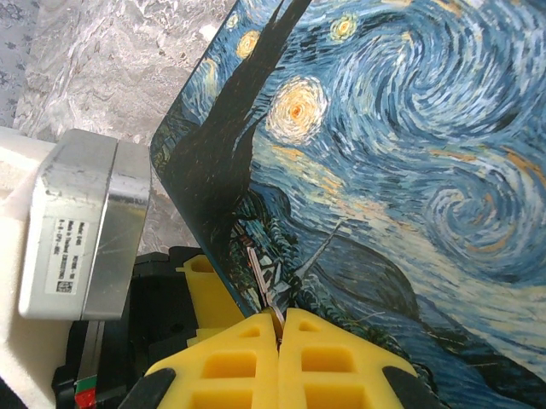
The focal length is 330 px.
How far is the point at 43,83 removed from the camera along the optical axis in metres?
0.468

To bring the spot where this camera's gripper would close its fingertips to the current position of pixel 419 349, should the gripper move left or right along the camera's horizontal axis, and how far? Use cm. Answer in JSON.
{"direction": "right", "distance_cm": 3.4}

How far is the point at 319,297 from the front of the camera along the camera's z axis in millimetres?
98

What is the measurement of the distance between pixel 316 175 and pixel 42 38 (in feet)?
1.954

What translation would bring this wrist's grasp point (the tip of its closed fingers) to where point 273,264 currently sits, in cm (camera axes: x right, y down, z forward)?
(-0.1, -1.6, 1.6)

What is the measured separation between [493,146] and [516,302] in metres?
0.035

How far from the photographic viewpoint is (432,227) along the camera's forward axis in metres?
0.081

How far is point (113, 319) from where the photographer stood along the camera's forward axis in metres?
0.086

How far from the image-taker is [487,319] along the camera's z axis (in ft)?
0.236

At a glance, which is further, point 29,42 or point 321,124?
point 29,42

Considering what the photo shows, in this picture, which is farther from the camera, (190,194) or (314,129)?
(190,194)

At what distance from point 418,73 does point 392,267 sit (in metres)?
0.051

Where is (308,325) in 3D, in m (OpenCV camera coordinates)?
(0.009, 0.030, 0.083)

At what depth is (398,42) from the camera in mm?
91

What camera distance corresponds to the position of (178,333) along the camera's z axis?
11.9 cm

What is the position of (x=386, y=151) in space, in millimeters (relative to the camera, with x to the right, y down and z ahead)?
(31, -15, 90)

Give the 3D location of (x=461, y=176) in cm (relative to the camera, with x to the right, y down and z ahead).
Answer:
(4.4, -0.7, 7.8)

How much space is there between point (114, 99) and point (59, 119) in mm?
130

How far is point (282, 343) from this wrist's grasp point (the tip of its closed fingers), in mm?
21

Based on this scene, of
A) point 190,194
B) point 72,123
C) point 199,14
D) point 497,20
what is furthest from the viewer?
point 72,123

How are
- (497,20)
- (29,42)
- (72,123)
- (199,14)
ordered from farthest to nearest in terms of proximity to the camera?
(29,42) → (72,123) → (199,14) → (497,20)

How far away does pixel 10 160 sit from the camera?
7.3cm

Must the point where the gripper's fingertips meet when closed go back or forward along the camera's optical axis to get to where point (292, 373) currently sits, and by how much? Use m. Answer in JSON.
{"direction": "back", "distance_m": 0.031}

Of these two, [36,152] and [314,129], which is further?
[314,129]

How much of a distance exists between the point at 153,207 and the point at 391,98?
22.4cm

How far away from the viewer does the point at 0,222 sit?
6.9 cm

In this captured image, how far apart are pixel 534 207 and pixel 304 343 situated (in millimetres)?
56
